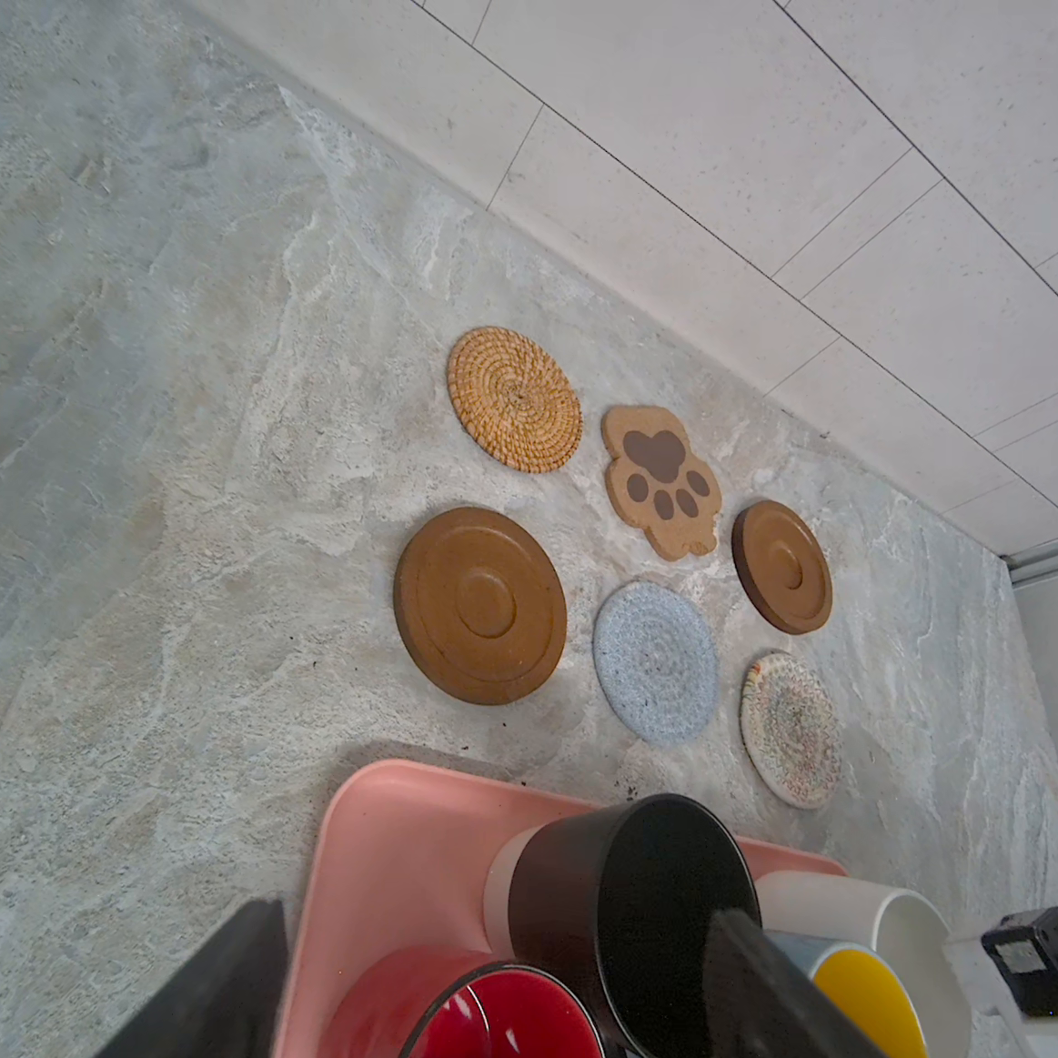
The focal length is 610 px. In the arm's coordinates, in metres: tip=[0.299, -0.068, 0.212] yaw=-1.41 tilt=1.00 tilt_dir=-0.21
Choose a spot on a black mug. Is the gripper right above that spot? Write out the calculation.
Black mug: at (645, 892)
Spot straight below the gripper: (248, 908)
Gap right in the picture ≈ 0.167 m
Gap up in the picture ≈ 0.003 m
Picture right, in the arm's axes = (cos(yaw), sin(yaw)) = (cos(-1.41), sin(-1.41)) = (0.160, -0.987)
Picture up, in the arm's axes = (-sin(yaw), cos(yaw)) = (0.987, 0.160)
Move = gap right * picture right + gap up * picture up = 0.167 * (0.160, -0.987) + 0.003 * (0.987, 0.160) = (0.030, -0.164) m
Target = tip + move = (0.299, -0.068) + (0.030, -0.164) = (0.329, -0.232) m
Length of the move = sqrt(0.030^2 + (-0.164)^2) = 0.167 m
Lined up (within 0.02 m)? 0.167 >= 0.02, so no
